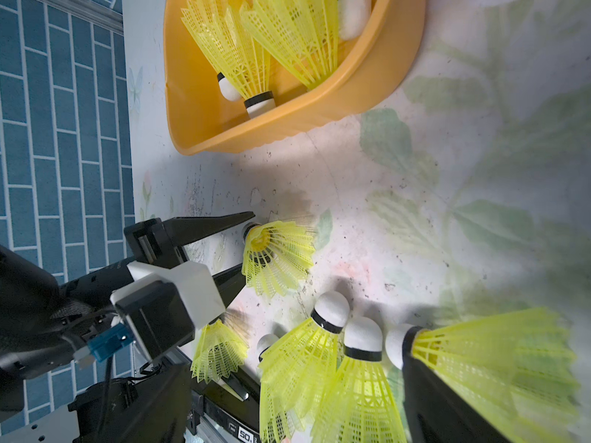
Please estimate how far the point at (486, 307) lies from the point at (388, 72). In cm, please.
13.3 centimetres
The point at (172, 288) is less than 32 centimetres from camera, true? Answer yes or no.
Yes
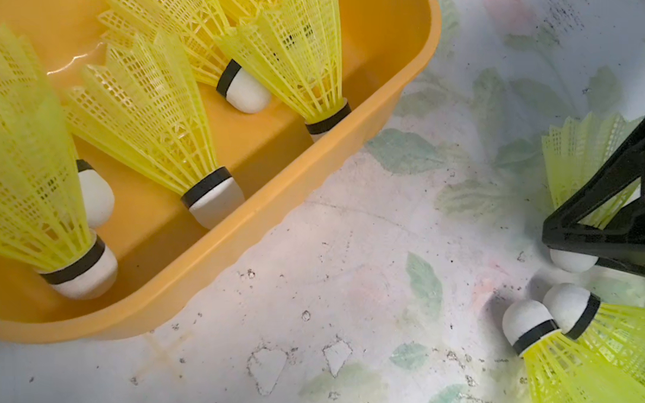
Please estimate how far the point at (499, 171) lies from the point at (32, 264). In cm, please.
24.7 centimetres
The point at (373, 39) is less than 20 centimetres from camera, true? Answer yes or no.
No
